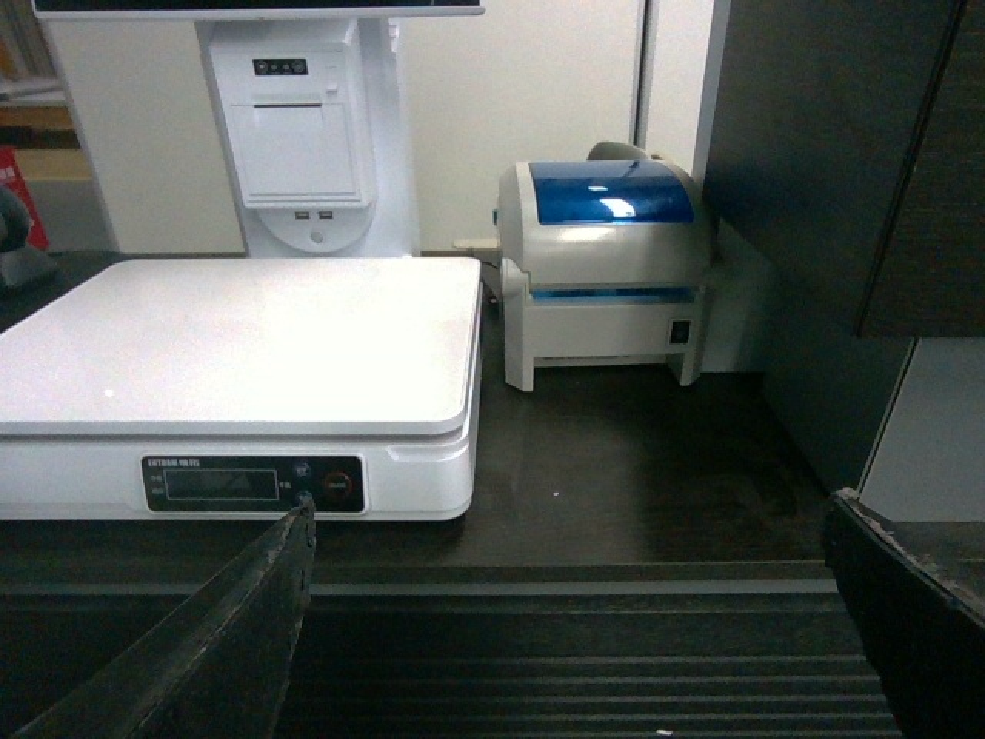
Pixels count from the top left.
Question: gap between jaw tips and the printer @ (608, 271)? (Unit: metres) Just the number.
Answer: 0.418

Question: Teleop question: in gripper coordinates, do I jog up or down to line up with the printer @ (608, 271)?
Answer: down

